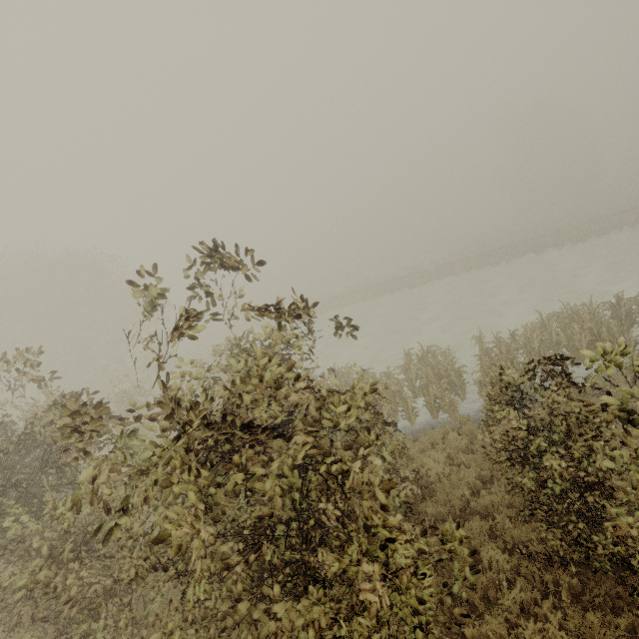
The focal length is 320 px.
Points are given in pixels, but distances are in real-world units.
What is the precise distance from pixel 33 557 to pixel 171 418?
5.90 m

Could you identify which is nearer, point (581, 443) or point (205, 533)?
point (205, 533)

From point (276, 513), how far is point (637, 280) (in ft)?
80.9

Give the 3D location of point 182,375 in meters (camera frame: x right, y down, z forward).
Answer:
(-2.02, 0.83, 4.70)

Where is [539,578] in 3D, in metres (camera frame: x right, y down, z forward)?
(3.91, 4.60, 5.67)

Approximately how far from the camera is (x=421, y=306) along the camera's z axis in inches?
1191

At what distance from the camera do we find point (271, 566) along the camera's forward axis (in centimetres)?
411

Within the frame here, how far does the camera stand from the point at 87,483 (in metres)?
2.85

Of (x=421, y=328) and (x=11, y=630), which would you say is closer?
(x=11, y=630)

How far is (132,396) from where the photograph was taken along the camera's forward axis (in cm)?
1680

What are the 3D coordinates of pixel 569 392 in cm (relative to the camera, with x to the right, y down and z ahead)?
(398, 117, 508)

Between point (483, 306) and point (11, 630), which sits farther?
point (483, 306)

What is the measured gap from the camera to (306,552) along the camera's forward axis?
381cm

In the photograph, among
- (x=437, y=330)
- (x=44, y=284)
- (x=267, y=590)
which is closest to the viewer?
(x=267, y=590)

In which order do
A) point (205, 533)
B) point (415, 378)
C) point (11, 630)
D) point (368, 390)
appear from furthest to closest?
point (415, 378)
point (11, 630)
point (368, 390)
point (205, 533)

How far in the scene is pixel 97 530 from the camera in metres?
2.41

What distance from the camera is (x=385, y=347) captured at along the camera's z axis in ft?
74.4

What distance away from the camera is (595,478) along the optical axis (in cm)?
394
